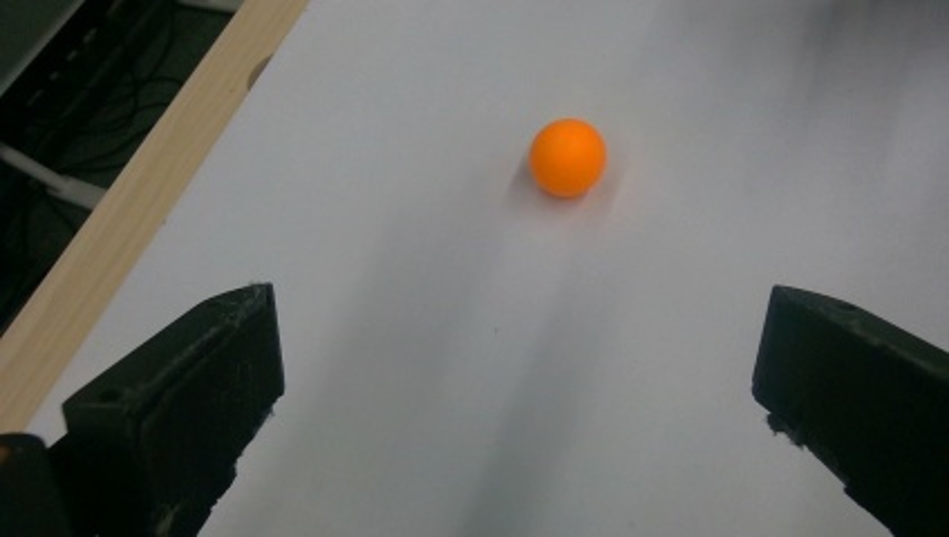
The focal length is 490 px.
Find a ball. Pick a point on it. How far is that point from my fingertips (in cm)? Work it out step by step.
Where the fingertips would meet: pixel (516, 301), depth ≈ 11.4 cm
Ball: pixel (567, 157), depth ≈ 24.4 cm
Ahead = object depth - fingertip depth = 24.4 - 11.4 = 13.0 cm
Right of the fingertips ≈ 3.7 cm
Down from the fingertips ≈ -6.3 cm
Total distance = √(ahead² + right² + down²) = √(13.0² + 3.7² + (-6.3)²) = 14.9 cm
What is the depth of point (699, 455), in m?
0.213
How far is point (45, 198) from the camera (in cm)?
139.2
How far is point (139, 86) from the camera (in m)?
1.532
